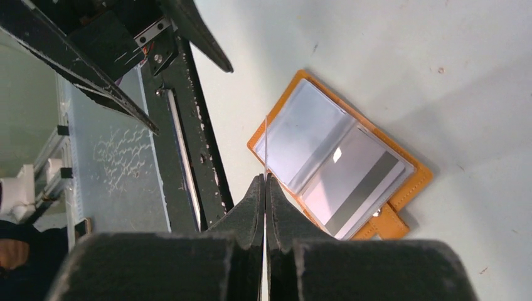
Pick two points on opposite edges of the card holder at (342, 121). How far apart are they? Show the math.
True size ≈ 16.0 cm
Edges: (267, 114), (397, 214)
Apparent size = √((397 - 267)² + (214 - 114)²) = 164 px
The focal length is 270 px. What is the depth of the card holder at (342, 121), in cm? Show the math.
Distance from the camera = focal length × true size / apparent size = 270 × 16.0 / 164 = 26.3 cm
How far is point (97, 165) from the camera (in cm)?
58.6
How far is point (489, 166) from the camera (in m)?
0.18
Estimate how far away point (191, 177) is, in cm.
38.1
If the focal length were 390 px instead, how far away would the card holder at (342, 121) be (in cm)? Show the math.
Distance from the camera = focal length × true size / apparent size = 390 × 16.0 / 164 = 38.0 cm
